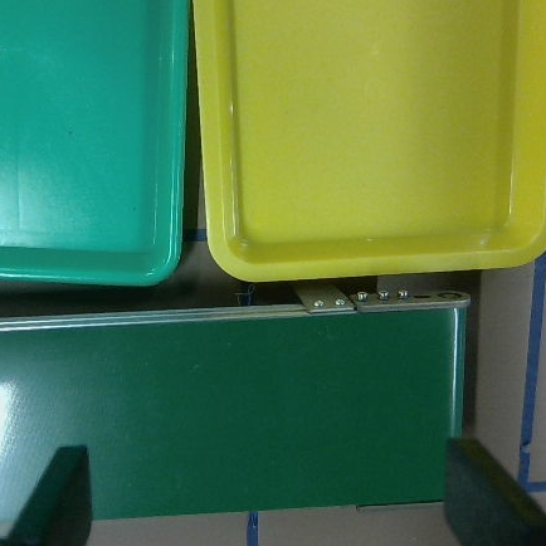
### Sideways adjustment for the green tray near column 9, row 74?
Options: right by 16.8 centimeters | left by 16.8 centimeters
left by 16.8 centimeters

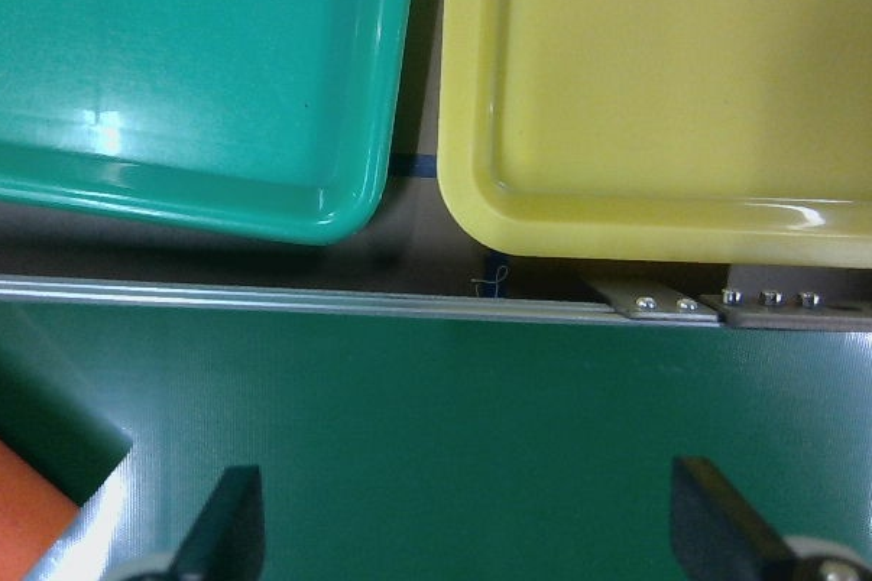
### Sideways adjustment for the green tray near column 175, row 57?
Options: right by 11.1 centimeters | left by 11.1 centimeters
left by 11.1 centimeters

